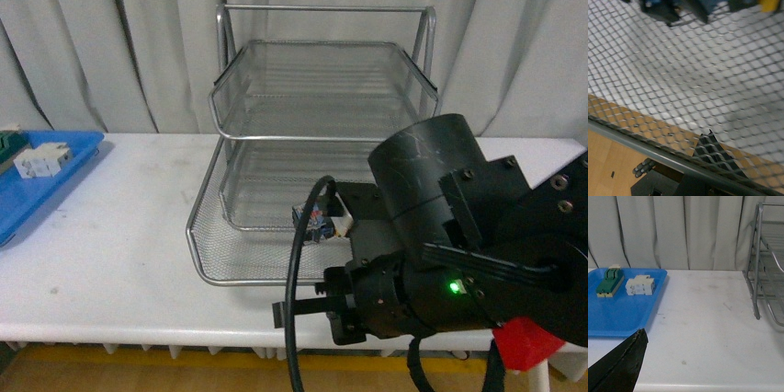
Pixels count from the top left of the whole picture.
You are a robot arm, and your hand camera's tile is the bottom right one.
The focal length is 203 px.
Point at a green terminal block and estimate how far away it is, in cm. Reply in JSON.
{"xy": [609, 281], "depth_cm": 60.4}
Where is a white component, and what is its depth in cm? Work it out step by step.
Position in the image: (640, 285)
Edge pixels: (626, 285), (654, 285)
Span in the image = 654 − 626 = 28 px
Real span ≈ 8.0 cm
Distance = focal length × real span ÷ span in the image = 203 × 8.0 ÷ 28 = 58.0 cm
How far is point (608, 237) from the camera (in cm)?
66.6
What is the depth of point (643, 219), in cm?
62.7
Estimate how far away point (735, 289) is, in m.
0.641
